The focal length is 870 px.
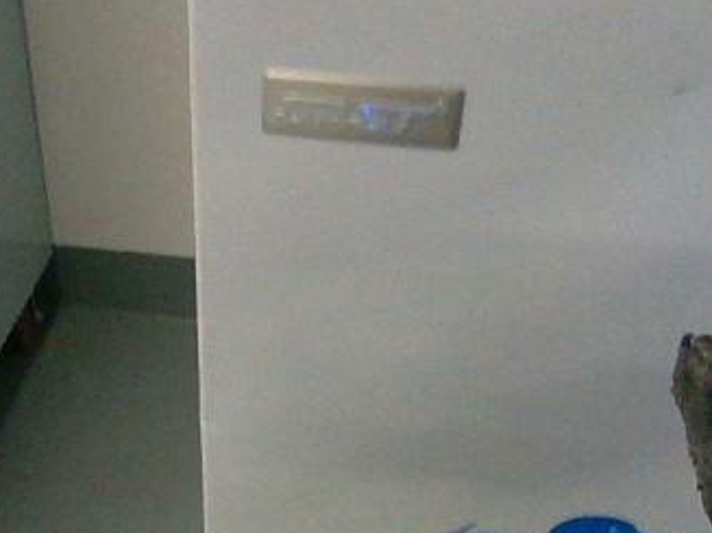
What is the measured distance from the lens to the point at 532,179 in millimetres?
326

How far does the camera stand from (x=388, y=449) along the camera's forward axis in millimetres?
421

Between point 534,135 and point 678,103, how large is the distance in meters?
0.05

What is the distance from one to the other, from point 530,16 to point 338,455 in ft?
0.76

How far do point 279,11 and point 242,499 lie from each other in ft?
0.86

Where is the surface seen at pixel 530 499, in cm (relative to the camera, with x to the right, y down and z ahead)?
(8.1, 10.9, 43.5)

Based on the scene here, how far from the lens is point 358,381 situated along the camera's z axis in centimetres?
39.6

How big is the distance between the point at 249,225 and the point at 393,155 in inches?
2.65

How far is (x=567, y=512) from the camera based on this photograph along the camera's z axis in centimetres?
43.9

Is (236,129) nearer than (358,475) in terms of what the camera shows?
Yes

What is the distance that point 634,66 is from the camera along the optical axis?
0.974ft

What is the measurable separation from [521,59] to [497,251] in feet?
0.27

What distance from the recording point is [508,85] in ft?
1.00

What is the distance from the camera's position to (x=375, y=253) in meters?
0.35

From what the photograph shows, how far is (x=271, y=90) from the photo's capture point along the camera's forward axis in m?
0.31

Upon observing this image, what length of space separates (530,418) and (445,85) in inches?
6.61

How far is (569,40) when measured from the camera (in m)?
0.29

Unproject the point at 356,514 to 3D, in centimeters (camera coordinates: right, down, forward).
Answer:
(-0.1, 12.3, 45.0)

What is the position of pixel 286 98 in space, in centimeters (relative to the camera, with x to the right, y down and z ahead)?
(-2.6, -6.1, 31.4)
